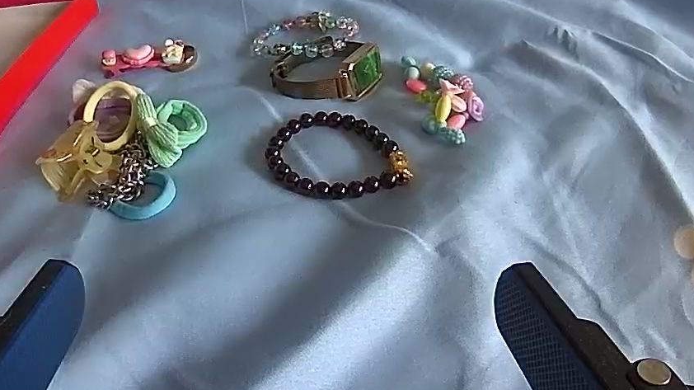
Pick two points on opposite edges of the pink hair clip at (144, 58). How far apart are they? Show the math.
True size ≈ 6.7 cm
Edges: (100, 62), (196, 54)
Apparent size = √((196 − 100)² + (62 − 54)²) = 96 px
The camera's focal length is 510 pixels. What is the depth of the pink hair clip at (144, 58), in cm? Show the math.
Distance from the camera = focal length × true size ÷ apparent size = 510 × 6.7 ÷ 96 = 35.6 cm
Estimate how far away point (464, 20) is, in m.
0.320
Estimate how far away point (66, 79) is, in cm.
34.2
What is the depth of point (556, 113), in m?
0.244
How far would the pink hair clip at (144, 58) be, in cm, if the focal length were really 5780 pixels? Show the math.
Distance from the camera = focal length × true size ÷ apparent size = 5780 × 6.7 ÷ 96 = 403.4 cm
